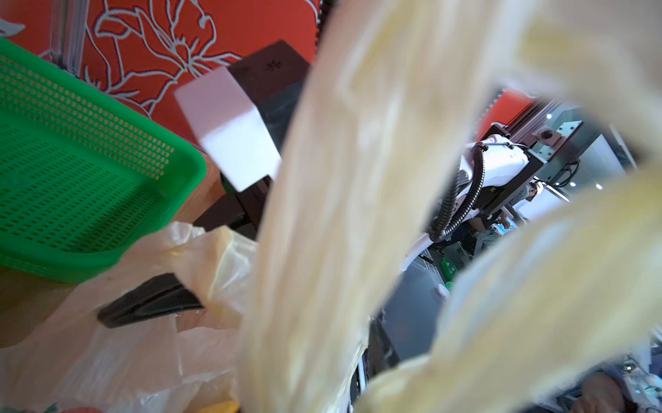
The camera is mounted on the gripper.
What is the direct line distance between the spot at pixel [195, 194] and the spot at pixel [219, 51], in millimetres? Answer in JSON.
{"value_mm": 323}

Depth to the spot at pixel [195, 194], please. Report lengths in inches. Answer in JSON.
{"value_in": 19.0}

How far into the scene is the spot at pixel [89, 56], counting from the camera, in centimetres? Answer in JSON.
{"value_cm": 53.3}

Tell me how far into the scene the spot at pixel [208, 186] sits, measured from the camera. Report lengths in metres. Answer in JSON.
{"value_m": 0.521}

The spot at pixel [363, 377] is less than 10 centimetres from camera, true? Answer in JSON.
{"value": false}

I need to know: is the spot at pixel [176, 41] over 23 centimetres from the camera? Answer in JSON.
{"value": true}

